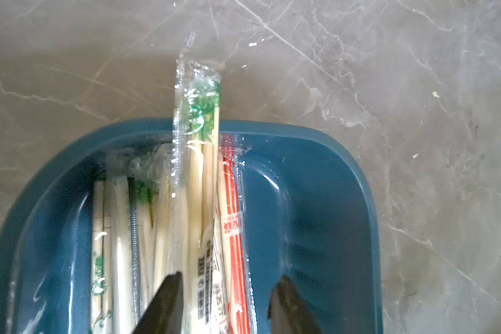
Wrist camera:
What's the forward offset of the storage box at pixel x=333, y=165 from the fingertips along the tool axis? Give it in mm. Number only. 61
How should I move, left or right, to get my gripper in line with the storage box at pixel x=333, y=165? right
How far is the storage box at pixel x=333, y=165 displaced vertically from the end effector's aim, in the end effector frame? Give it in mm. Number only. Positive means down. -7
